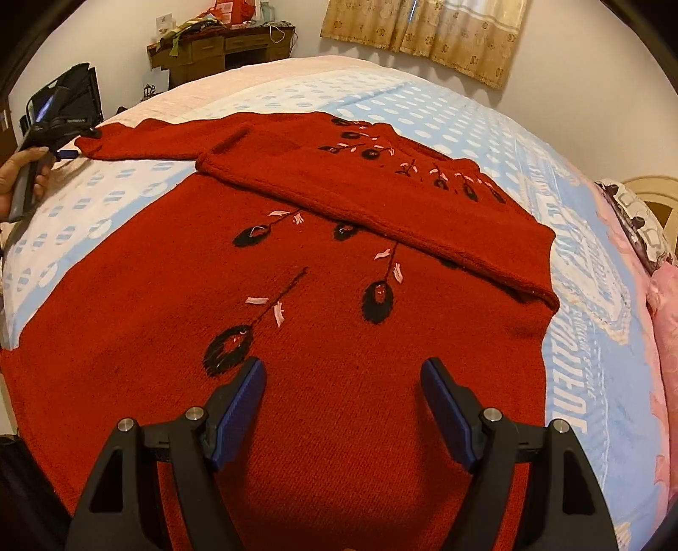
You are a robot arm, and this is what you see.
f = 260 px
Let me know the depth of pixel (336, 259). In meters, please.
0.171 m
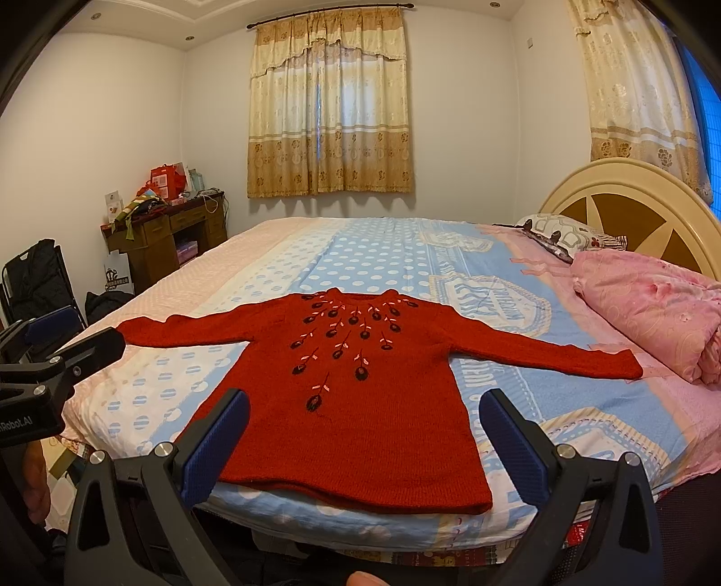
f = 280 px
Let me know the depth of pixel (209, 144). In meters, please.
2.144 m
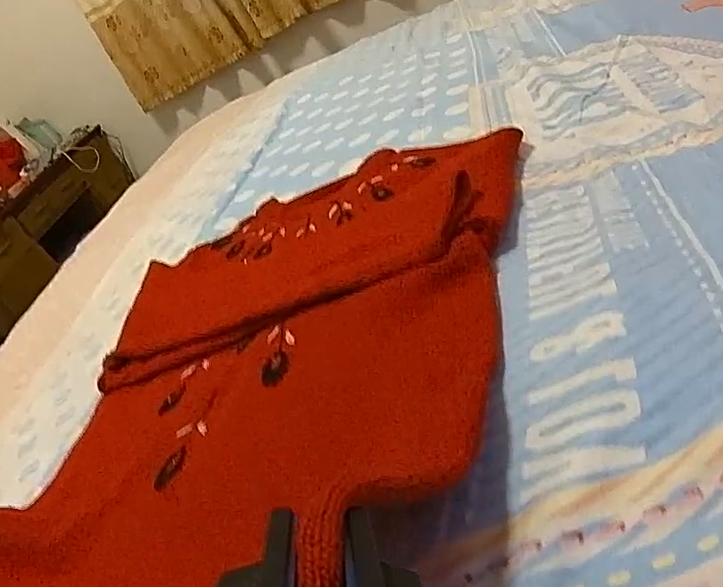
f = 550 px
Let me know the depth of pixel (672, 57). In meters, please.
0.473 m
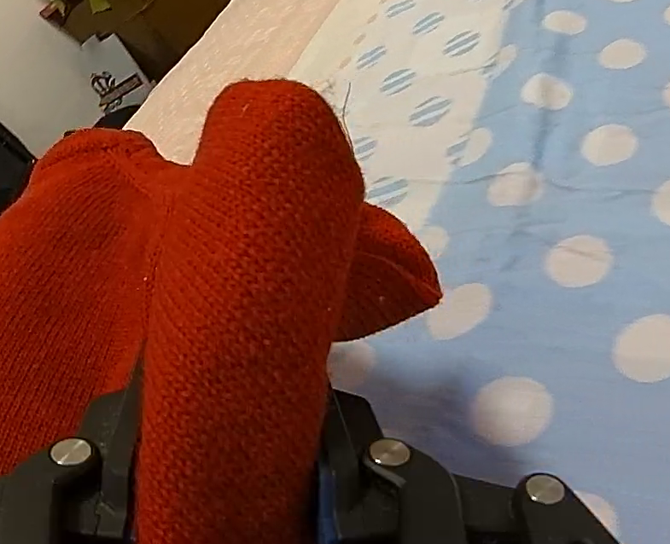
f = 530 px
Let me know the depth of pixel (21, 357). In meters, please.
0.137 m
